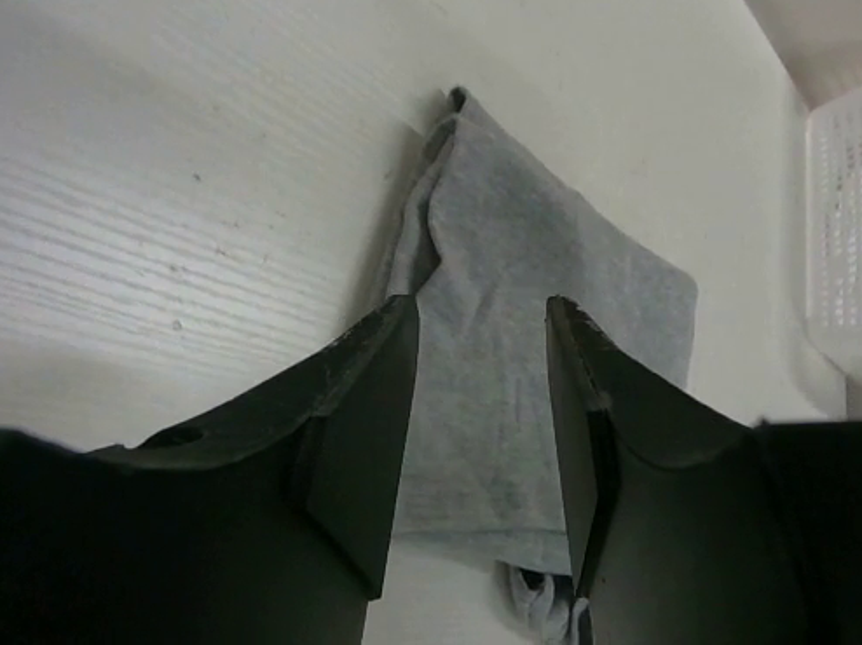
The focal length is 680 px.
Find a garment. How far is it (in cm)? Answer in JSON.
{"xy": [496, 239], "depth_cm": 28.7}
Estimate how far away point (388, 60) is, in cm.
27.6
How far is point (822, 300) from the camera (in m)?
0.671
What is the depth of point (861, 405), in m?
0.801
